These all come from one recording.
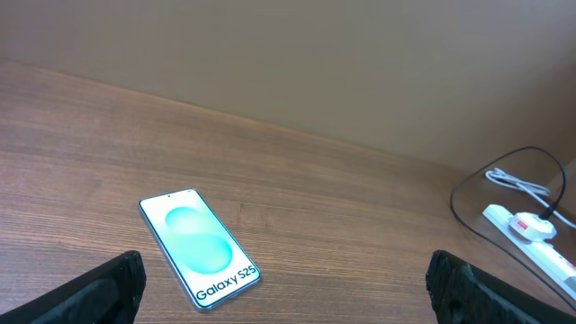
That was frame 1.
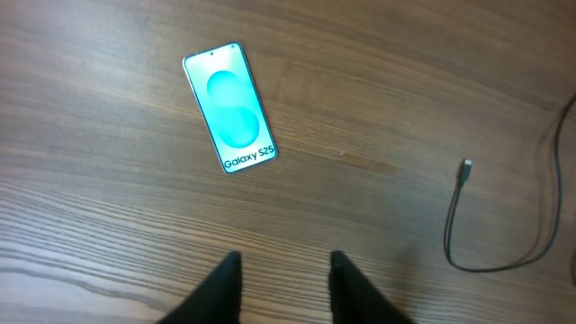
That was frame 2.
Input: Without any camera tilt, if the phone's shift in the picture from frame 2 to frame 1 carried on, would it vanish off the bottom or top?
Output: bottom
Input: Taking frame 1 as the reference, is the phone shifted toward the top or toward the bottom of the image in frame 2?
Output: toward the top
